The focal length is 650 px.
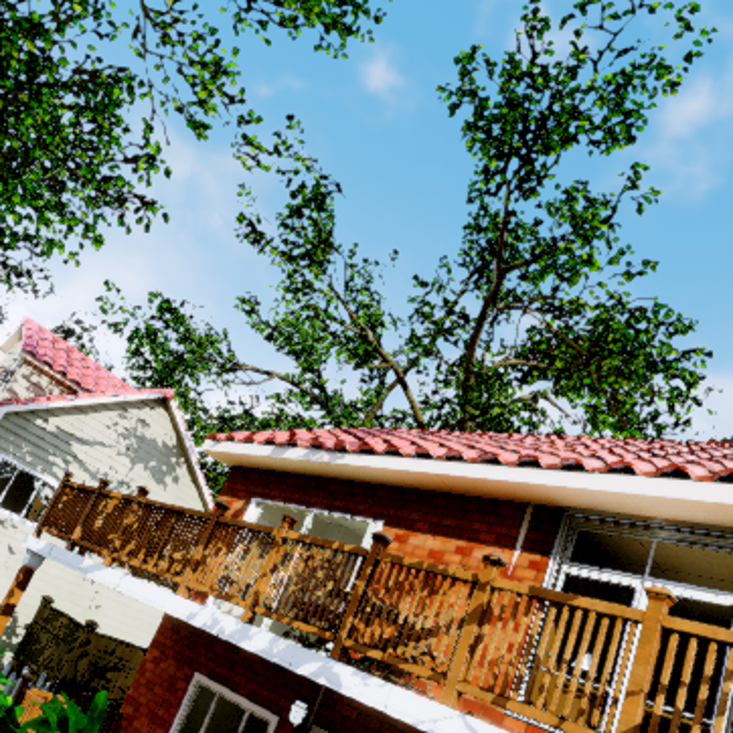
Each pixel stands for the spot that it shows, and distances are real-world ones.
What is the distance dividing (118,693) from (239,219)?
47.3 feet

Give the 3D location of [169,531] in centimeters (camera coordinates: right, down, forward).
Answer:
(-232, 194, 713)

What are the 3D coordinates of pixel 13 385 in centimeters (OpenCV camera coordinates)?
(-977, 56, 1688)

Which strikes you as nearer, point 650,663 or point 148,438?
point 650,663

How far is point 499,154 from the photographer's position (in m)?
15.6

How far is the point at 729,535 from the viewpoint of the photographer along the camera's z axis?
6729 mm

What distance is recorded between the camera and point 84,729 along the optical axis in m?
6.28

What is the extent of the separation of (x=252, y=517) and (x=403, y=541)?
3.34m

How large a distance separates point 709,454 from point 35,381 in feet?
53.0

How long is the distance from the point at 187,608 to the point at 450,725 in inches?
122

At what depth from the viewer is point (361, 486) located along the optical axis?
988cm

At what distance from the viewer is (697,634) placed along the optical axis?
146 inches

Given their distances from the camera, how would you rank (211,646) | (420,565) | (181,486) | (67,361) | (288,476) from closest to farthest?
1. (420,565)
2. (211,646)
3. (288,476)
4. (67,361)
5. (181,486)

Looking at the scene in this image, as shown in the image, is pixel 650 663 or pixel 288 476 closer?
pixel 650 663

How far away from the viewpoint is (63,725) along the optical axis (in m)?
6.15

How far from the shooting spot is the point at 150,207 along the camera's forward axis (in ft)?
31.4

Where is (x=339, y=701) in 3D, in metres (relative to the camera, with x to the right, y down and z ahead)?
(-0.36, 4.36, 7.90)

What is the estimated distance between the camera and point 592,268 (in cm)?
1554

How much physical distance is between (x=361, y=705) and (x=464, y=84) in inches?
430

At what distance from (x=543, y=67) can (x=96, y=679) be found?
17.4 meters

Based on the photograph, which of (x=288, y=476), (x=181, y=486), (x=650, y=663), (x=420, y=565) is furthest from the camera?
(x=181, y=486)

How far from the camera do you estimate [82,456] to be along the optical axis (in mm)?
17765

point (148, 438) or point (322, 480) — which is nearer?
point (322, 480)
